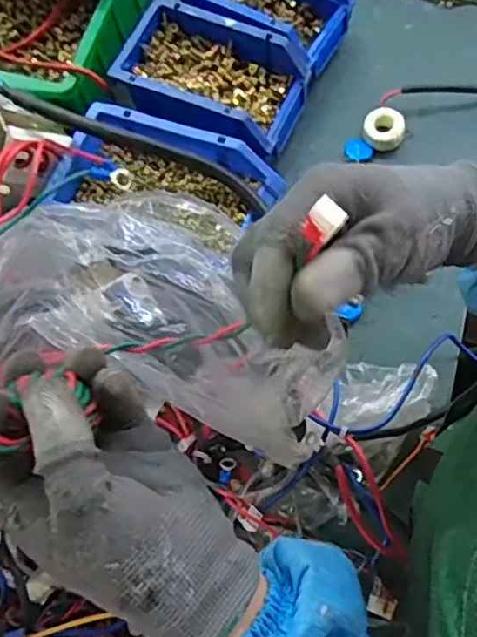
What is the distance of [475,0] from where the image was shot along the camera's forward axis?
654 millimetres

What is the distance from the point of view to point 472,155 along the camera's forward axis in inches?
24.28

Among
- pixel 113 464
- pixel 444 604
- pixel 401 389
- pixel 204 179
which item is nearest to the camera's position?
pixel 444 604

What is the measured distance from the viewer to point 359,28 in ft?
2.170

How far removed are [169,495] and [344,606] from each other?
0.093 meters

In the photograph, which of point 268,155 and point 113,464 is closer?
point 113,464

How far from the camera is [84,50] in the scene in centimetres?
60.2

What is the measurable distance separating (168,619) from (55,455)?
0.269 ft

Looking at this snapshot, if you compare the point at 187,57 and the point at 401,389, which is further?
the point at 187,57

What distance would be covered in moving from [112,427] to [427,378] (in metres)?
0.274

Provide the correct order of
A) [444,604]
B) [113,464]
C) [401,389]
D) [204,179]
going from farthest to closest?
[204,179], [401,389], [113,464], [444,604]

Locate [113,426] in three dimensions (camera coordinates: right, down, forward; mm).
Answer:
(-62, 54, 314)

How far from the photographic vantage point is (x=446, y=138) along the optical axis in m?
0.614

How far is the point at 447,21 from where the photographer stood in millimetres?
651

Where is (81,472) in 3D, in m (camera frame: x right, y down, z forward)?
(-0.063, 0.063, 0.255)

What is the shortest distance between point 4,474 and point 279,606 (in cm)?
13.7

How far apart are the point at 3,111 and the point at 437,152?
16.11 inches

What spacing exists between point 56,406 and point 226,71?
0.439 metres

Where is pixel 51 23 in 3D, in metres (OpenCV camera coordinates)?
(-0.182, -0.291, 0.637)

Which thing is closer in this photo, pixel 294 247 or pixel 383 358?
pixel 294 247

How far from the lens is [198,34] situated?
0.608 meters

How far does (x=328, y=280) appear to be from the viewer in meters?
0.267

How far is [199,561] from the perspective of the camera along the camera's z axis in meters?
0.265
